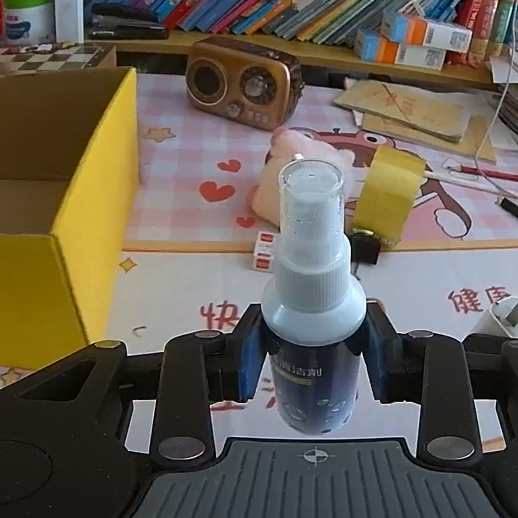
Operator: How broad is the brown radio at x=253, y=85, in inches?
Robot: 3.6 in
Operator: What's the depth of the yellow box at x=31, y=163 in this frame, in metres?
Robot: 0.370 m
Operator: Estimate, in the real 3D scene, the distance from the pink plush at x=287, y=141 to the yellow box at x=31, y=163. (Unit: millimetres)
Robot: 245 mm
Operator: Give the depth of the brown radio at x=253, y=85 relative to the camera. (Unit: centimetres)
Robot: 50.0 cm
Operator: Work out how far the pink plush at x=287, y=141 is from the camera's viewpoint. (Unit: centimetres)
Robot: 36.4 cm
